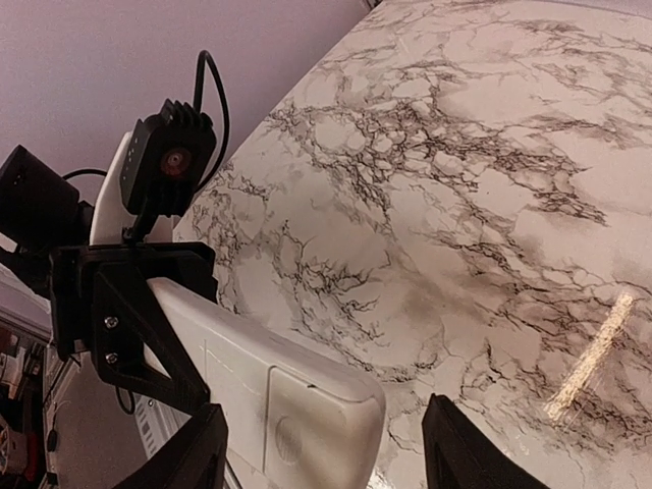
- Estimate the true distance between the surface at (x=544, y=89) and the surface at (x=129, y=377). No need to be exact. Use a full sentence.
- Going straight from the surface at (x=544, y=89) to the surface at (x=129, y=377) covers 427 mm.
- Estimate the true distance between the surface at (x=208, y=416) and the surface at (x=580, y=393). No need to be exact. Use a full sentence.
- Going straight from the surface at (x=208, y=416) to the surface at (x=580, y=393) covers 228 mm.
- Estimate the true distance between the surface at (x=525, y=266) and the surface at (x=447, y=188). No need to be exact. Use a full sentence.
- Going straight from the surface at (x=525, y=266) to the surface at (x=447, y=188) covers 108 mm.
- How far into the scene is the surface at (x=544, y=89), counting from the camera? No need to be exact. Use a full sentence.
- Seen from the camera, the surface at (x=544, y=89) lies at a depth of 294 mm.
- Guess how far the surface at (x=525, y=266) is from the lens. No need to be exact. Use a full sentence.
- The surface at (x=525, y=266) has a depth from the camera of 237 mm.
- closer to camera: the surface at (x=208, y=416) or the surface at (x=580, y=393)? Use a full sentence.
- In the depth comparison of the surface at (x=208, y=416) and the surface at (x=580, y=393), the closer one is the surface at (x=208, y=416).
- Less than 140 mm from the camera: is that where the surface at (x=447, y=188) is? (yes/no)
- No.
